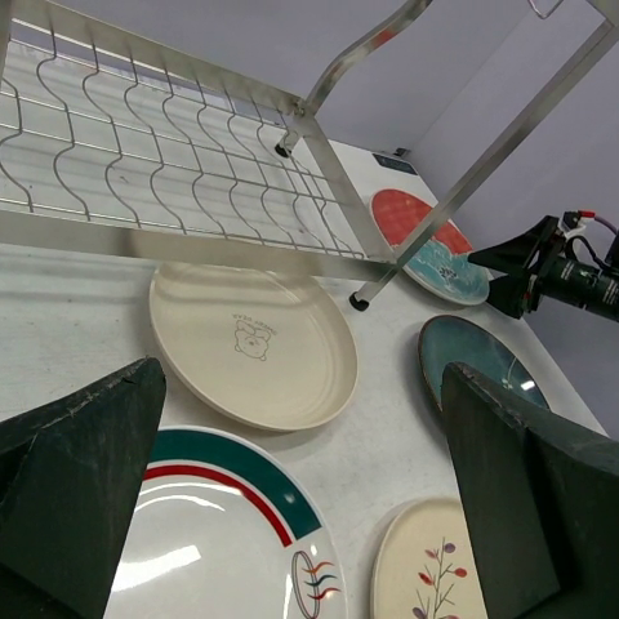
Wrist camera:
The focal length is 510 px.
The fingertips would draw level with the white plate at (426, 579) after a forward move of 7 mm.
In the photo, the white plate at (426, 579) is found to the right of the gripper.
